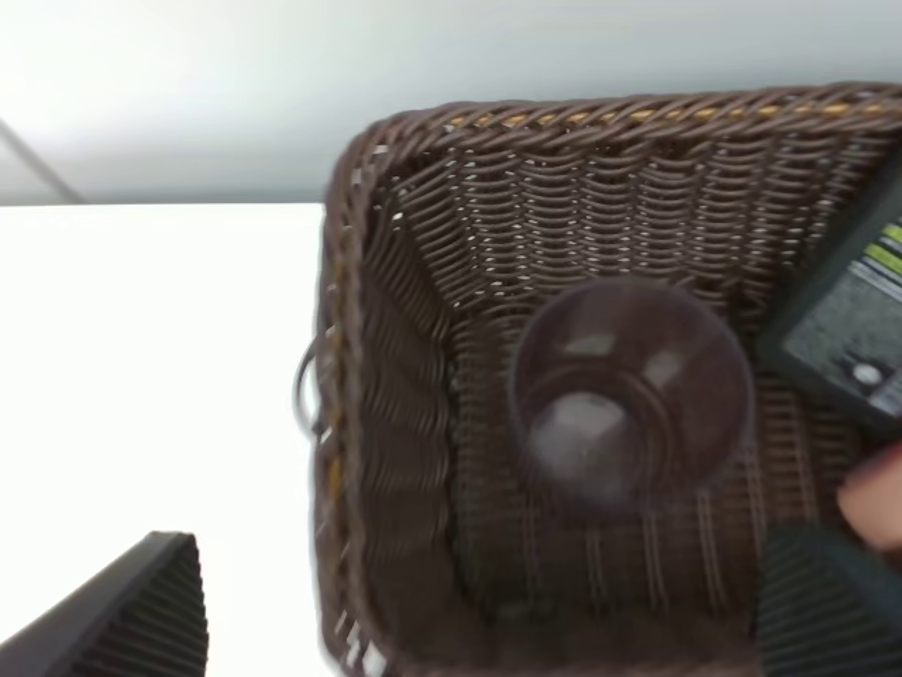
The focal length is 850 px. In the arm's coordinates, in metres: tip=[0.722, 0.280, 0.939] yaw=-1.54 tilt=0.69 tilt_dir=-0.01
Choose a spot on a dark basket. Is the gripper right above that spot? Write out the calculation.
Dark basket: at (471, 210)
Going straight down, the gripper lands at: (450, 576)
Error right in the picture ≈ 0.007 m
Error up in the picture ≈ 0.125 m
Picture right, in the arm's axes = (cos(yaw), sin(yaw)) = (cos(-1.54), sin(-1.54)) = (0.031, -1.000)
Picture up, in the arm's axes = (-sin(yaw), cos(yaw)) = (1.000, 0.031)
Move = error right × picture right + error up × picture up = 0.007 × (0.031, -1.000) + 0.125 × (1.000, 0.031) = (0.125, -0.003) m
Target = tip + move = (0.722, 0.280) + (0.125, -0.003) = (0.847, 0.277) m
Distance to move = √(0.125² + (-0.003)²) = 0.125 m
Lined up (within 0.02 m)? 0.125 ≥ 0.02, so no
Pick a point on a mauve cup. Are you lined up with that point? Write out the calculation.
Mauve cup: at (630, 384)
Going straight down, the gripper lands at: (450, 576)
Error right in the picture ≈ 0.067 m
Error up in the picture ≈ 0.069 m
Picture right, in the arm's axes = (cos(yaw), sin(yaw)) = (cos(-1.54), sin(-1.54)) = (0.031, -1.000)
Picture up, in the arm's axes = (-sin(yaw), cos(yaw)) = (1.000, 0.031)
Move = error right × picture right + error up × picture up = 0.067 × (0.031, -1.000) + 0.069 × (1.000, 0.031) = (0.071, -0.065) m
Target = tip + move = (0.722, 0.280) + (0.071, -0.065) = (0.793, 0.215) m
Distance to move = √(0.071² + (-0.065)²) = 0.096 m
Lined up (within 0.02 m)? 0.096 ≥ 0.02, so no
